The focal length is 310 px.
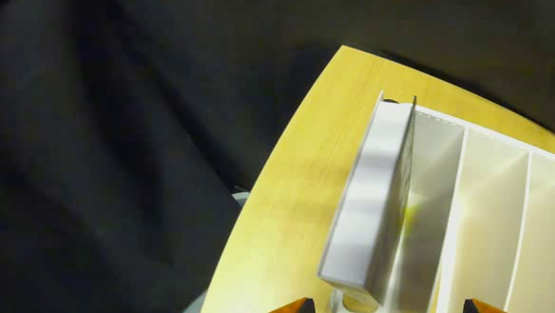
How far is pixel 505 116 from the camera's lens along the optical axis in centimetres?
43.8

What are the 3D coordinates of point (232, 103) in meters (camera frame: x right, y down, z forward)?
(-0.092, -0.114, 0.581)

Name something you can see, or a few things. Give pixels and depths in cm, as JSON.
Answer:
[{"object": "yellow table", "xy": [281, 218], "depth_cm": 39.3}, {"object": "white bookshelf", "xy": [501, 227], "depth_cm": 25.4}]

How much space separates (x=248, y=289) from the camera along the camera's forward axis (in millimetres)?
354

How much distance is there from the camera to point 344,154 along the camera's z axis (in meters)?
0.427

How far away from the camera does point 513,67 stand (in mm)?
338

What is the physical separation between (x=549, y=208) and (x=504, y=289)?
0.155 metres

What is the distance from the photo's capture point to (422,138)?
0.923 feet

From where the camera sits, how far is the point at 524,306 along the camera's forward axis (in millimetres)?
239

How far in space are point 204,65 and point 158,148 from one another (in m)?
0.204

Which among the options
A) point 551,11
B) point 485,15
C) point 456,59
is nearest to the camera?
point 551,11

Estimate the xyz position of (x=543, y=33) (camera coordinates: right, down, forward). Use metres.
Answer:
(0.316, -0.203, 0.255)

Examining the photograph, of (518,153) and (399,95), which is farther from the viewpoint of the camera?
(399,95)

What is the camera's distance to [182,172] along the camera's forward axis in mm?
664

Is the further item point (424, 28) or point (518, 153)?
point (424, 28)

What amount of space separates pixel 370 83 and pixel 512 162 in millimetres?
286

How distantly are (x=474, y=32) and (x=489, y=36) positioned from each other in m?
0.023

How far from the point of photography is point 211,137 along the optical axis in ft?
2.171
